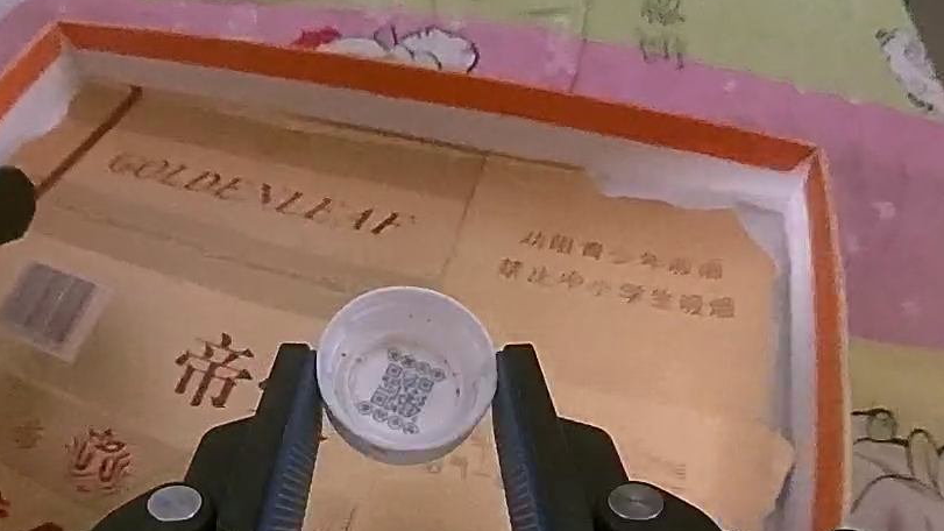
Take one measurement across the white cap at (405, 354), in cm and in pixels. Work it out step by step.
True size: about 3.1 cm
Edges: (402, 287), (411, 463)
Size in the image = sqrt((411 - 402)^2 + (463 - 287)^2) = 176 px
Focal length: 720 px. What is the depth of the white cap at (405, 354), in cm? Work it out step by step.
Depth = focal length * true size / size in the image = 720 * 3.1 / 176 = 12.7 cm
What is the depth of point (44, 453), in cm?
17.2
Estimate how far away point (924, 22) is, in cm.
124.7
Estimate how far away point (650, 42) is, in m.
0.300
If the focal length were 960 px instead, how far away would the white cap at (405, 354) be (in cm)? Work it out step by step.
Depth = focal length * true size / size in the image = 960 * 3.1 / 176 = 16.9 cm
